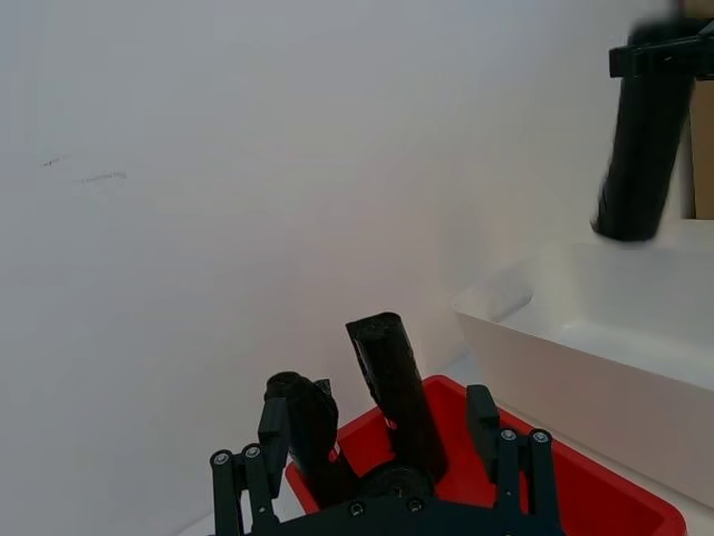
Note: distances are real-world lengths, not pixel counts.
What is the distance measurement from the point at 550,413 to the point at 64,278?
1.507 ft

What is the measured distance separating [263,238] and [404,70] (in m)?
0.251

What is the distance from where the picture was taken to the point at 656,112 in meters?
0.267

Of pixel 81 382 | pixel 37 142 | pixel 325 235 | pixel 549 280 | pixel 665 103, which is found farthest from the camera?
pixel 549 280

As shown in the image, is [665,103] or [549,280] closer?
[665,103]

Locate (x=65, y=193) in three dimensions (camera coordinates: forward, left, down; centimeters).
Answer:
(37.7, 25.4, -5.9)

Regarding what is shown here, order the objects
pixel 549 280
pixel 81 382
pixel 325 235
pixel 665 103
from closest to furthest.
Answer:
pixel 665 103 → pixel 81 382 → pixel 325 235 → pixel 549 280

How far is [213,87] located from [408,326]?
1.139 feet

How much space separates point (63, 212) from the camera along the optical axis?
0.377 m

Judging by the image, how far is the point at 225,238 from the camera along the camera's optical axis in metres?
0.441

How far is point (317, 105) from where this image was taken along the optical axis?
18.29 inches

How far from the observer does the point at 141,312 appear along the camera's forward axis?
1.360 feet

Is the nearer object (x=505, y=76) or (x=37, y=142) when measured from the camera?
(x=37, y=142)

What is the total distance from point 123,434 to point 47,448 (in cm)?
6.0

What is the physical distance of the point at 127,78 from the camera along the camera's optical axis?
38.7 cm

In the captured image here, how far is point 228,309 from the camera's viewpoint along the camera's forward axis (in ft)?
1.479

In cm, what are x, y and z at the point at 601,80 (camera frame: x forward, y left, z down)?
(64.7, -36.0, -26.9)

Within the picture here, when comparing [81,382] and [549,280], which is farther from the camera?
[549,280]

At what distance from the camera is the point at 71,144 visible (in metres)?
0.375

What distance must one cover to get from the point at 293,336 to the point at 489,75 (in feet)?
1.327

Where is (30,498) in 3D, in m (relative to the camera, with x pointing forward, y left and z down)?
(0.392, 0.295, 0.212)

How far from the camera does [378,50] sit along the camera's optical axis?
0.487m

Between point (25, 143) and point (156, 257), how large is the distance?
13.8 centimetres
